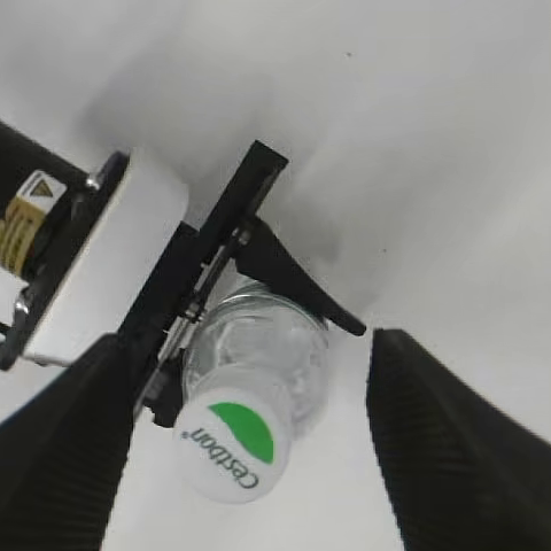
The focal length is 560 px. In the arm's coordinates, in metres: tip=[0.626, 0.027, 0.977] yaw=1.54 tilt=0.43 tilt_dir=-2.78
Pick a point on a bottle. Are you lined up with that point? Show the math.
Bottle: pixel (256, 355)
Spot straight below the gripper: (289, 315)
Gap right in the image ≈ -0.011 m
Gap up in the image ≈ -0.012 m
Image right, in the arm's axes = (cos(yaw), sin(yaw)) = (cos(1.54), sin(1.54)) = (0.031, 1.000)
Image up, in the arm's axes = (-sin(yaw), cos(yaw)) = (-1.000, 0.031)
Move = gap right * image right + gap up * image up = -0.011 * (0.031, 1.000) + (-0.012) * (-1.000, 0.031) = (0.012, -0.011) m
Goal = tip + move = (0.626, 0.027) + (0.012, -0.011) = (0.638, 0.016) m
Length of the move = sqrt(0.012^2 + (-0.011)^2) = 0.016 m
Lined up (within 0.02 m)? 0.016 < 0.02, so yes
